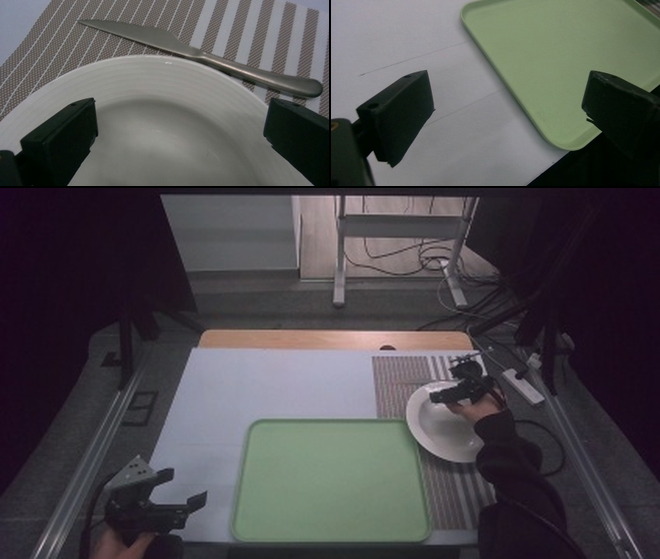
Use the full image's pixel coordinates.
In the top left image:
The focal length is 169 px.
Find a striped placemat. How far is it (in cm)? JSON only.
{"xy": [241, 31], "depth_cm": 16.5}
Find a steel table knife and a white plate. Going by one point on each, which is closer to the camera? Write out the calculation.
Steel table knife: at (201, 54), depth: about 15.5 cm
White plate: at (163, 116), depth: about 12.4 cm
Compare the depths: 12.4 < 15.5
Closer: white plate
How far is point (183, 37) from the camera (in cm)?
16.2
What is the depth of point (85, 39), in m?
0.160
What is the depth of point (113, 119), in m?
0.121
